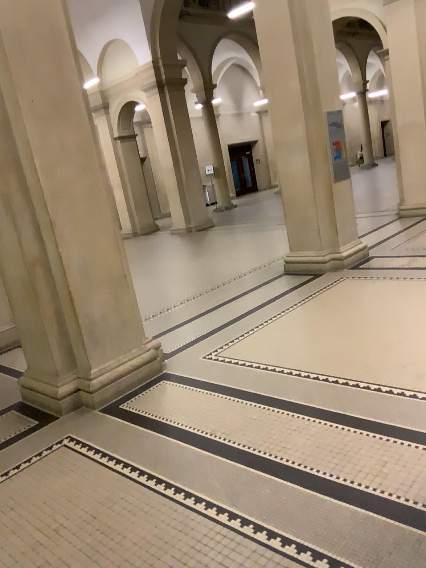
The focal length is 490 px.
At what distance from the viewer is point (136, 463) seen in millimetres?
3008

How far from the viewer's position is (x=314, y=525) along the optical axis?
2.24 metres

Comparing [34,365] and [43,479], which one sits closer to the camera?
[43,479]

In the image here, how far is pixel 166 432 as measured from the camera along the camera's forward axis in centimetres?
329

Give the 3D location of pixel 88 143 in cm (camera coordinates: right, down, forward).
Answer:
(-100, -112, 392)

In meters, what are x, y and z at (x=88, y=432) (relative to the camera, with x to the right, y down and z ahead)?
(-0.89, 1.06, 3.50)

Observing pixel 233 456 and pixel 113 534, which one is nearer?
pixel 113 534

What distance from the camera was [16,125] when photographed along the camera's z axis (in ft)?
11.8

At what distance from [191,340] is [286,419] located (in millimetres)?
1814

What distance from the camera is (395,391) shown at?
3251 millimetres

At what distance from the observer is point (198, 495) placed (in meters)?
2.60

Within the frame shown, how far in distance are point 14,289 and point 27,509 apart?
1.87 meters

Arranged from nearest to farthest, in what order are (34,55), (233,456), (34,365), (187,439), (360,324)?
(233,456)
(187,439)
(34,55)
(34,365)
(360,324)

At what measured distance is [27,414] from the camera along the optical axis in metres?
4.05

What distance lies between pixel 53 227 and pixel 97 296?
661 mm

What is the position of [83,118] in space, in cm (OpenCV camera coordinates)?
(-103, -131, 387)

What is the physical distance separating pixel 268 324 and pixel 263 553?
2.93m

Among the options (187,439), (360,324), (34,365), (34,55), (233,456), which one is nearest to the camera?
(233,456)

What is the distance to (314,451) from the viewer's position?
278cm

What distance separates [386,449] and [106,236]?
8.77 ft

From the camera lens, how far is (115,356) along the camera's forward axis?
415cm

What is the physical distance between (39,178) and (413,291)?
368cm

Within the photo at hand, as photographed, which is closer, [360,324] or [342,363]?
[342,363]
